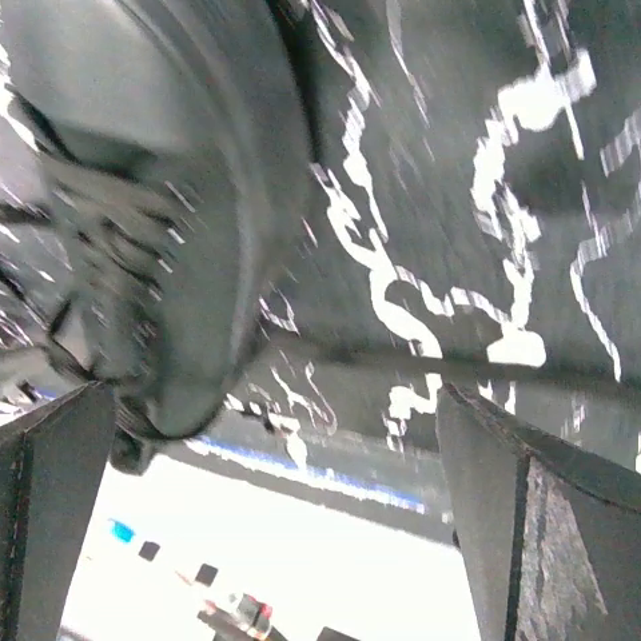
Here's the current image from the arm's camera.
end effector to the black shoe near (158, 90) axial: 4.6cm
